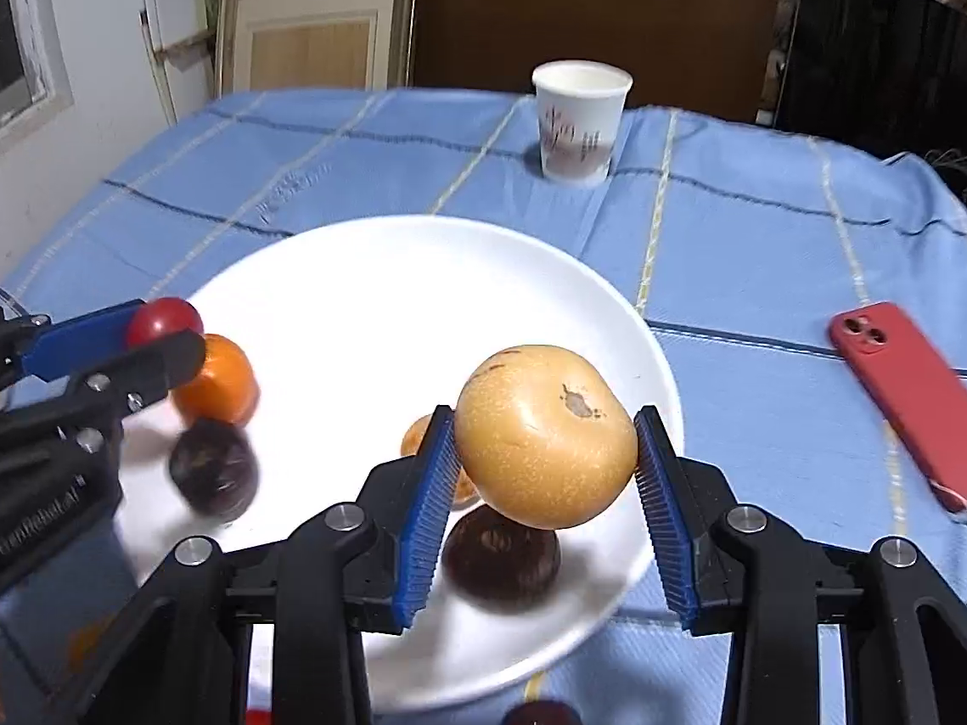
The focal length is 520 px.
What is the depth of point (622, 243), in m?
0.349
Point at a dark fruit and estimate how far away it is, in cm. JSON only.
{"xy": [212, 465], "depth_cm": 17.2}
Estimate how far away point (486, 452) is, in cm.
9.9
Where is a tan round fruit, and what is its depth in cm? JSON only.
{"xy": [547, 446], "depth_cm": 9.7}
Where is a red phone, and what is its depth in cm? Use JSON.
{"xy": [948, 435], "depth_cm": 22.1}
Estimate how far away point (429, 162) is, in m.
0.421
